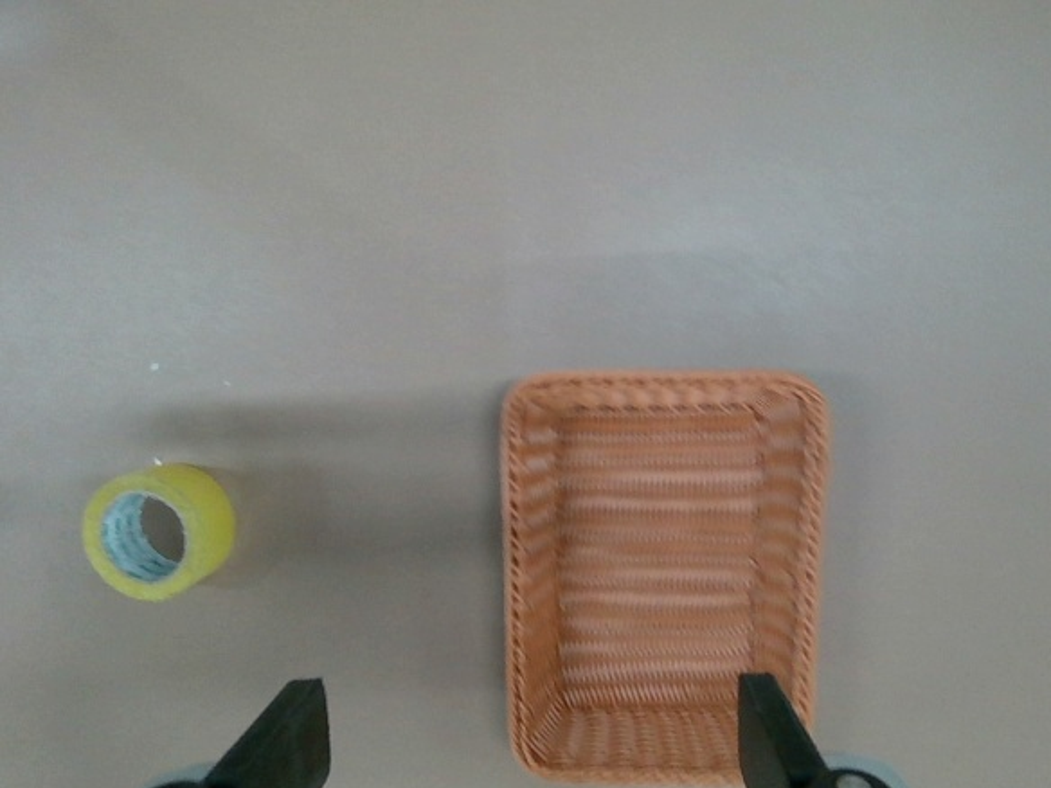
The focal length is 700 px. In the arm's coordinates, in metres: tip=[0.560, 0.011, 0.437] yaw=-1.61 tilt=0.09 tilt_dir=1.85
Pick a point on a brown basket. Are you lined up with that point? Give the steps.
Brown basket: at (664, 573)
Going straight down, the gripper lands at: (604, 433)
Offset right in the image ≈ 0.051 m
Offset up in the image ≈ -0.120 m
Image right, in the arm's axes = (cos(yaw), sin(yaw)) = (cos(-1.61), sin(-1.61)) = (-0.039, -0.999)
Image up, in the arm's axes = (-sin(yaw), cos(yaw)) = (0.999, -0.039)
Move = offset right × image right + offset up × image up = 0.051 × (-0.039, -0.999) + (-0.120) × (0.999, -0.039) = (-0.122, -0.046) m
New position = tip + move = (0.560, 0.011) + (-0.122, -0.046) = (0.438, -0.035) m
Length of the move = √((-0.122)² + (-0.046)²) = 0.130 m
Lined up (within 0.02 m)? 0.130 ≥ 0.02, so no
